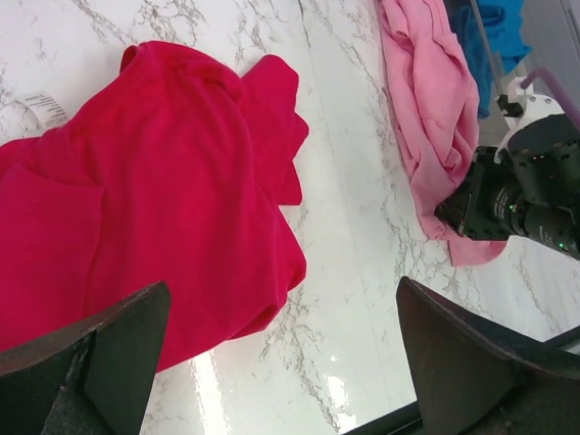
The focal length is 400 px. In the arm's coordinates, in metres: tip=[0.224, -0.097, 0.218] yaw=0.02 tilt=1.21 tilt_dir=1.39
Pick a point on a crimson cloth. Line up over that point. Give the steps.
Crimson cloth: at (162, 184)
Spot straight below the gripper: (161, 326)
Gap right in the picture ≈ -0.016 m
Gap up in the picture ≈ 0.109 m
Picture right, in the arm's axes = (cos(yaw), sin(yaw)) = (cos(0.02), sin(0.02)) = (1.000, 0.020)
Picture up, in the arm's axes = (-sin(yaw), cos(yaw)) = (-0.020, 1.000)
Move = gap right * picture right + gap up * picture up = -0.016 * (1.000, 0.020) + 0.109 * (-0.020, 1.000) = (-0.018, 0.109) m
Goal = tip + move = (0.224, -0.097) + (-0.018, 0.109) = (0.206, 0.012) m
Length of the move = sqrt((-0.018)^2 + 0.109^2) = 0.110 m
Already lined up (within 0.02 m)? 0.110 >= 0.02, so no
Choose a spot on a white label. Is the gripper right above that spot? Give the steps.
White label: at (49, 114)
Spot straight below the gripper: (161, 326)
Gap right in the picture ≈ -0.105 m
Gap up in the picture ≈ 0.163 m
Picture right, in the arm's axes = (cos(yaw), sin(yaw)) = (cos(0.02), sin(0.02)) = (1.000, 0.020)
Picture up, in the arm's axes = (-sin(yaw), cos(yaw)) = (-0.020, 1.000)
Move = gap right * picture right + gap up * picture up = -0.105 * (1.000, 0.020) + 0.163 * (-0.020, 1.000) = (-0.108, 0.161) m
Goal = tip + move = (0.224, -0.097) + (-0.108, 0.161) = (0.116, 0.064) m
Length of the move = sqrt((-0.108)^2 + 0.161^2) = 0.194 m
Lined up (within 0.02 m)? 0.194 >= 0.02, so no
